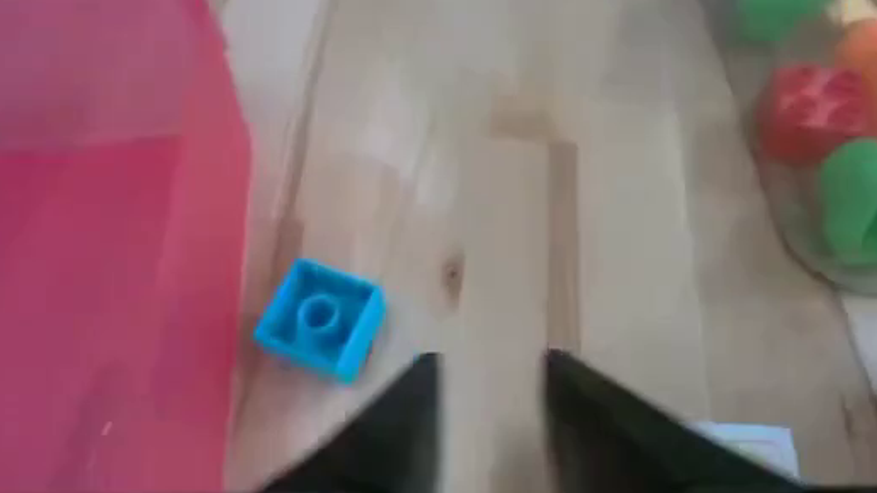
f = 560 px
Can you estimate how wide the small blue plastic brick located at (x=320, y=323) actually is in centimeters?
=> roughly 3.5 centimeters
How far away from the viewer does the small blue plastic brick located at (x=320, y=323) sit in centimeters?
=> roughly 19.0 centimeters
